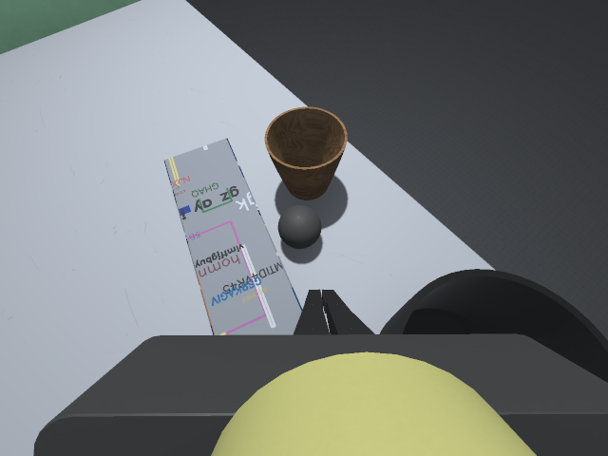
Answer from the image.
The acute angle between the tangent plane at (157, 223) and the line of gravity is 90 degrees.
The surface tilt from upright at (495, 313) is 5 degrees.
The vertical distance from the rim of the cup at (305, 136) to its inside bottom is 6.5 centimetres.
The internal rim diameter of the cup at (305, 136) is 6.6 centimetres.
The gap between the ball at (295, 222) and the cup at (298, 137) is 1.6 centimetres.
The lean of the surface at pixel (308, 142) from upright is 11 degrees.
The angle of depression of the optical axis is 65 degrees.
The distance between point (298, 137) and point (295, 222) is 9.6 centimetres.
